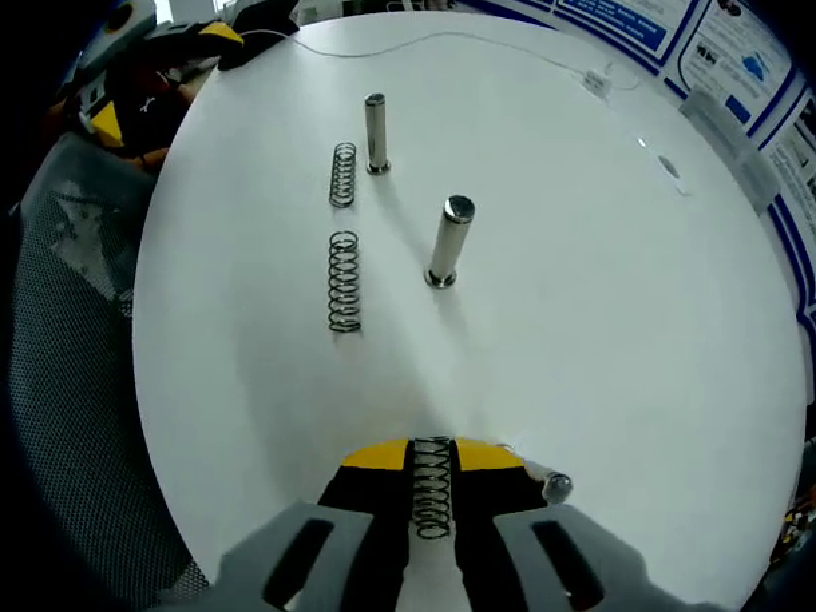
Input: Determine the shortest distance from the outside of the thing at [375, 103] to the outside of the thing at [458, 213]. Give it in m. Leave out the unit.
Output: 0.079
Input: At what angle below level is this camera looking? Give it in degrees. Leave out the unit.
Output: 70
